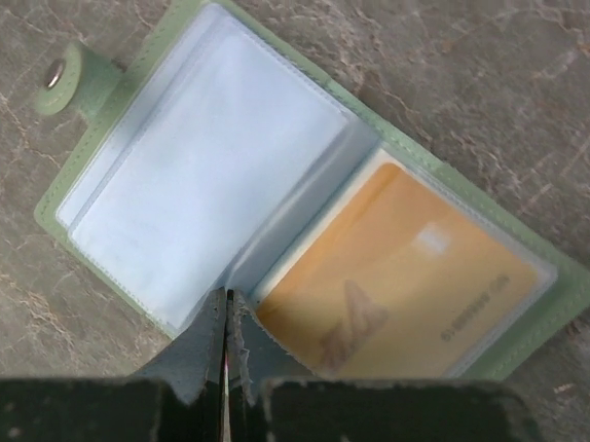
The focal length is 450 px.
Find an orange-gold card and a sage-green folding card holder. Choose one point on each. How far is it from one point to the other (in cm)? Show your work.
Orange-gold card: pixel (398, 288), depth ≈ 13.4 cm
Sage-green folding card holder: pixel (340, 134), depth ≈ 13.5 cm
Difference across the image ≈ 5.0 cm
Depth difference = 13.5 − 13.4 = 0.1 cm
Straight-line distance = √(difference across the image² + depth difference²) = √(5.0² + 0.1²) = 5.0 cm
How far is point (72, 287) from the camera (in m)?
0.174
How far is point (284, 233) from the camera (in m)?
0.144
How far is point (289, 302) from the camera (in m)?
0.144
